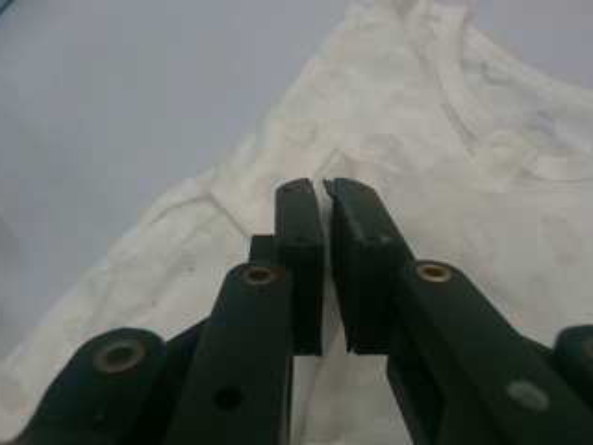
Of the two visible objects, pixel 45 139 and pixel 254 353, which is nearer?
pixel 254 353

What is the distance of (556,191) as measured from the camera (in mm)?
170

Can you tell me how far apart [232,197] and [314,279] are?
0.115 metres

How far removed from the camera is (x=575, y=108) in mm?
182

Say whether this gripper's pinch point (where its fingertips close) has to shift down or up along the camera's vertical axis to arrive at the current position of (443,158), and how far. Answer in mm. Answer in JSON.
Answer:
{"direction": "up", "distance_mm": 35}

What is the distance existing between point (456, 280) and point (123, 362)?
0.058 m

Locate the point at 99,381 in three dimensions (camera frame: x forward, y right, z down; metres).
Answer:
(0.054, -0.027, 0.021)

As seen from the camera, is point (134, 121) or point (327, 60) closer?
point (327, 60)

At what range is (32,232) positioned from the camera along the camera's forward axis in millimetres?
232

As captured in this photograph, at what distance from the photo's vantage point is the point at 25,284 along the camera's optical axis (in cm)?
22.0

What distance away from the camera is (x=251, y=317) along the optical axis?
0.065 metres

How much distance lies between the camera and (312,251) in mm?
81

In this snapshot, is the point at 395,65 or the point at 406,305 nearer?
the point at 406,305

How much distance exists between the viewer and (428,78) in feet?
0.656

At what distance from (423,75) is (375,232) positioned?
0.453 ft

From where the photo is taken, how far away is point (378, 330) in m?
0.083

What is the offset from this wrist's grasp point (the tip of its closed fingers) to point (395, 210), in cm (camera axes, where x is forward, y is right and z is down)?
(6.4, 3.6, -1.2)

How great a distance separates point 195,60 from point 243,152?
0.091 metres

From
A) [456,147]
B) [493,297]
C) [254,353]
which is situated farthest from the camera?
[456,147]

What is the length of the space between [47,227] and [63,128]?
6.7 cm

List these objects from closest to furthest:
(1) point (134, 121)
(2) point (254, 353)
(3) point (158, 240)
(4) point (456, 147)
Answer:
(2) point (254, 353)
(4) point (456, 147)
(3) point (158, 240)
(1) point (134, 121)

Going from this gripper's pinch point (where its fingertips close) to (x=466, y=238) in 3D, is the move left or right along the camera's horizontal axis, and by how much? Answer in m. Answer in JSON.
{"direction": "right", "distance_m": 0.062}

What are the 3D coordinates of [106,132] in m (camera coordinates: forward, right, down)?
(0.245, -0.116, -0.055)

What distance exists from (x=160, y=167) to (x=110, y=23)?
0.134m

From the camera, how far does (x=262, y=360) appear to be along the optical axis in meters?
0.056

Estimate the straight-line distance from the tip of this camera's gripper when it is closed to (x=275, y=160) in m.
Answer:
0.088

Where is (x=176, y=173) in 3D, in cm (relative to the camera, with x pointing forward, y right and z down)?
(22.1, -6.6, -2.7)
